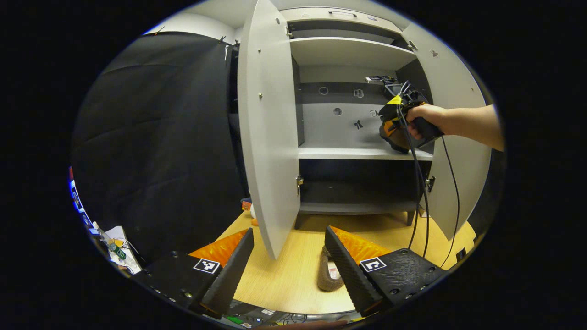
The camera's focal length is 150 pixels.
Between the point at (258, 70) and the point at (231, 266), the one that lies farther from the camera is the point at (258, 70).
The nearer to the camera, of the point at (277, 222) and the point at (244, 77), is the point at (244, 77).
The distance between the lens and the point at (308, 100) is 0.645m.
